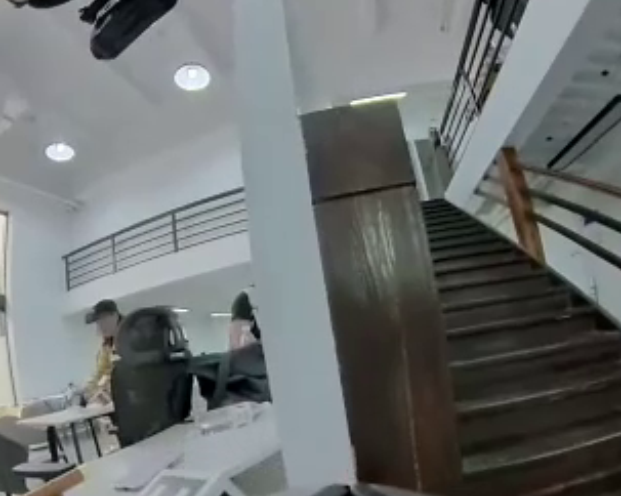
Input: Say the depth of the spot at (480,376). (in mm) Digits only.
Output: 1149
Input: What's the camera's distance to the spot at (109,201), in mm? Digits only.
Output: 5694
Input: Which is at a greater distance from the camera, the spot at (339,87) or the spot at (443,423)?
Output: spot at (339,87)
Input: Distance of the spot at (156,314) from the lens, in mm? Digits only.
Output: 979
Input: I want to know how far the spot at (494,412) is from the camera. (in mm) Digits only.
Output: 926
